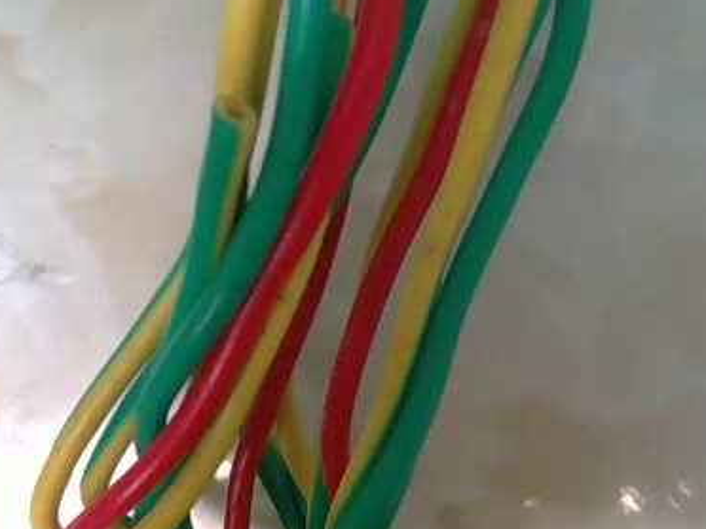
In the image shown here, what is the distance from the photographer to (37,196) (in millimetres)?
103

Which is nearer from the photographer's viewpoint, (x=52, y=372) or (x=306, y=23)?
(x=306, y=23)

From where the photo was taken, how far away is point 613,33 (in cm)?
9.0

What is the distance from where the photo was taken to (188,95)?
0.098 metres

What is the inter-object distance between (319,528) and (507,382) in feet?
0.108

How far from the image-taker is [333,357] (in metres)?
0.102

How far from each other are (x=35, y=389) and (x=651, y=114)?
0.304ft

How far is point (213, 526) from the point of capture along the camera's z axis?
0.106 metres

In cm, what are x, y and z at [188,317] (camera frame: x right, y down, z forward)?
(-1.6, 0.5, 7.2)

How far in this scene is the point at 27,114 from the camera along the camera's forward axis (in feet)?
0.330

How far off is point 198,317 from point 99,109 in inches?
1.66

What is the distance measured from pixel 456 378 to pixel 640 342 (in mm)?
24

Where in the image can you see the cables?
(338, 228)

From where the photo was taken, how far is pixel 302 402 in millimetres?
103

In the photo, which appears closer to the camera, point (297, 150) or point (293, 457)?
point (297, 150)

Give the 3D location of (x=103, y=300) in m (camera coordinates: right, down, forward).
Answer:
(-0.035, 0.005, 0.105)

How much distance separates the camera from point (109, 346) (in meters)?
0.106

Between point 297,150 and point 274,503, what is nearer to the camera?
point 297,150
